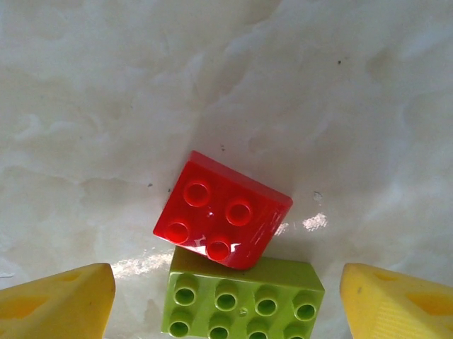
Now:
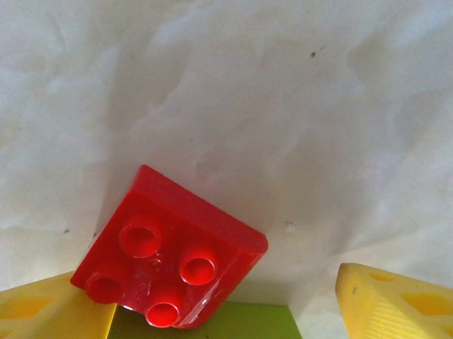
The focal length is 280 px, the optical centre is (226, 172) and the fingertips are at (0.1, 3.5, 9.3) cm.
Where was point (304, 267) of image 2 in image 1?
[327, 232]
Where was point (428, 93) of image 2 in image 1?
[430, 94]
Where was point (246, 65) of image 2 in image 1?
[289, 68]
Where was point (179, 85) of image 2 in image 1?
[241, 80]
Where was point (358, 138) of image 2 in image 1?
[373, 127]
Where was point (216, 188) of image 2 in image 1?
[261, 159]
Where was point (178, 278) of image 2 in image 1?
[225, 222]
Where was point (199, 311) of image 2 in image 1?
[243, 253]
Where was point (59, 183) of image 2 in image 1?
[150, 148]
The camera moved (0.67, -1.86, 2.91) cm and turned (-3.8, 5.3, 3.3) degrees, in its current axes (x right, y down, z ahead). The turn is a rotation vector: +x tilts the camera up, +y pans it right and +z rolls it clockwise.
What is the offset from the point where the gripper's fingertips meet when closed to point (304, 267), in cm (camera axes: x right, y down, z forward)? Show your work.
In image 1: (327, 232)
Lens distortion: small
Without the rotation = (327, 232) rotated by (3.8, -5.3, -3.3) degrees = (300, 206)
Disparity in y = 206 - 267 = -61 px
Pixels from centre = 206 - 172 = 34 px
Depth = (focal length * move down - pixels from centre * move ahead) / disparity = (280 * (-1.86) - 34 * 2.91) / (-61) = (-520.8 - 98.94) / (-61) = -619.74 / (-61) = 10.2 cm
Right of the camera = (x - centre x) * depth / focal length = (304 - 226) * 10.2 / 280 = 2.8 cm
Down from the camera = (y - centre y) * depth / focal length = (267 - 172) * 10.2 / 280 = 3.5 cm
Offset = (right, down, depth) - fingertips = (2.8, 3.5, 10.2) - (0.1, 3.5, 9.3) = (2.7, 0.0, 0.9) cm
Between the fingers? maybe
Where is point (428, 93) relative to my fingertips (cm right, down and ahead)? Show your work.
In image 1: (430, 94)
Lens distortion: small
Without the rotation = (430, 94) rotated by (3.8, -5.3, -3.3) degrees = (392, 68)
Disparity in x = 392 - 428 = -36 px
Pixels from centre = 392 - 226 = 166 px
Depth = (focal length * move right - pixels from centre * move ahead) / disparity = (280 * 0.67 - 166 * 2.91) / (-36) = (187.6 - 483.06) / (-36) = -295.46 / (-36) = 8.2 cm
Right of the camera = (x - centre x) * depth / focal length = (428 - 226) * 8.2 / 280 = 5.9 cm
Down from the camera = (y - centre y) * depth / focal length = (93 - 172) * 8.2 / 280 = -2.3 cm
Offset = (right, down, depth) - fingertips = (5.9, -2.3, 8.2) - (0.1, 3.5, 9.3) = (5.8, -5.8, -1.1) cm
Between the fingers? no
